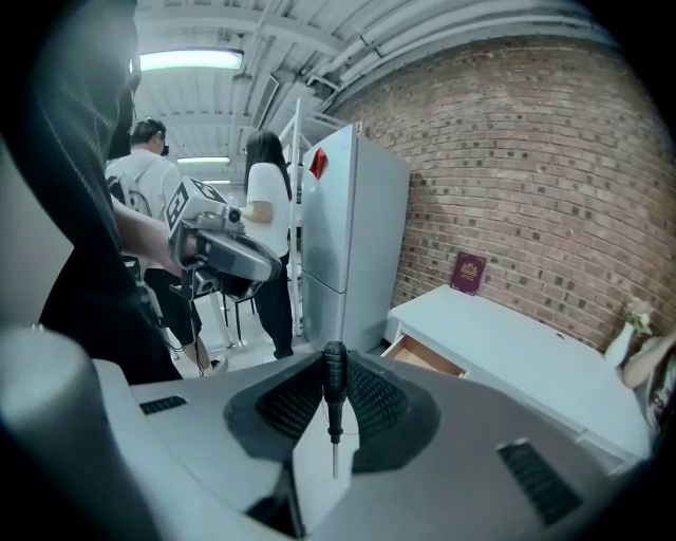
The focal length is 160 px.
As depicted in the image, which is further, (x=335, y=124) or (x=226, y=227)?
(x=335, y=124)

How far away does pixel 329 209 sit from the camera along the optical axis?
0.831 meters

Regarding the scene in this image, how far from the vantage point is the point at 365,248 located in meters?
0.885

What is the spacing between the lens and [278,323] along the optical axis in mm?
1004

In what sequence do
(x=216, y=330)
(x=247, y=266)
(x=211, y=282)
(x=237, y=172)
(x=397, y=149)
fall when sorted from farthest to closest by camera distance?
(x=237, y=172) > (x=216, y=330) > (x=397, y=149) > (x=211, y=282) > (x=247, y=266)

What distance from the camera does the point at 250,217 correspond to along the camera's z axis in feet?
2.265

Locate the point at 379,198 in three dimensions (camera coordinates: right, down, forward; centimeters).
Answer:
(24.2, -41.5, 83.0)

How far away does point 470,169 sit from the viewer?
2.187 feet

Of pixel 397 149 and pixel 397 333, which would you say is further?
pixel 397 149

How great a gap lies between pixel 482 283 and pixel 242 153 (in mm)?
5044

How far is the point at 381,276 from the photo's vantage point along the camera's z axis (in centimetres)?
105.7

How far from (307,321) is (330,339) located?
340mm

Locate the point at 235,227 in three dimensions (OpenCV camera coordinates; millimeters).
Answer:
(-146, -65, 205)

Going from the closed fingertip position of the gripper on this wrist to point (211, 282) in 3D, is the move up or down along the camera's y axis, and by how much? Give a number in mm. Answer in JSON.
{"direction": "up", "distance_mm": 39}

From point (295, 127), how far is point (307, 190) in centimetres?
51.4

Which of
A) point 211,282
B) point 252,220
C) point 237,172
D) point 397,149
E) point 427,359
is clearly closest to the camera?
point 211,282

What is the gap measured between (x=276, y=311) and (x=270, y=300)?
86 mm

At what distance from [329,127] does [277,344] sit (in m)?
1.753

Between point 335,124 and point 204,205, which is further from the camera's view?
point 335,124

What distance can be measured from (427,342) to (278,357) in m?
1.039

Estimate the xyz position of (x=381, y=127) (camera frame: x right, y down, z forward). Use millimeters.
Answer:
(393, -1255, 1074)

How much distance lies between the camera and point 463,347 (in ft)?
1.348

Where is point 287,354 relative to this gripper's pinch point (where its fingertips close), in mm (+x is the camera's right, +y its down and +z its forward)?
(-361, 572, 1006)

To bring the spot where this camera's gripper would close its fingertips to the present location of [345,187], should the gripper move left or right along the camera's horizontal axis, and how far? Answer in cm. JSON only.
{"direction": "right", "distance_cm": 5.2}

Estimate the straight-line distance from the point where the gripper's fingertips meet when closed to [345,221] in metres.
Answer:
0.707

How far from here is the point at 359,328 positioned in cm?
109.4

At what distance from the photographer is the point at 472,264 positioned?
0.734 metres
